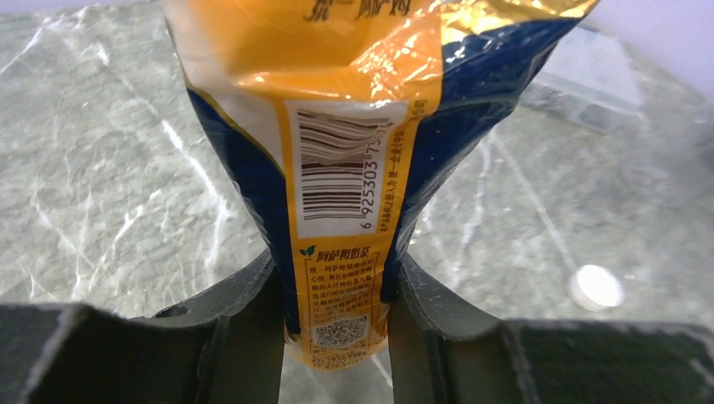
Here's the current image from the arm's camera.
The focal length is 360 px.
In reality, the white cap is 4 centimeters wide.
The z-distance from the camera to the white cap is 25 centimeters.
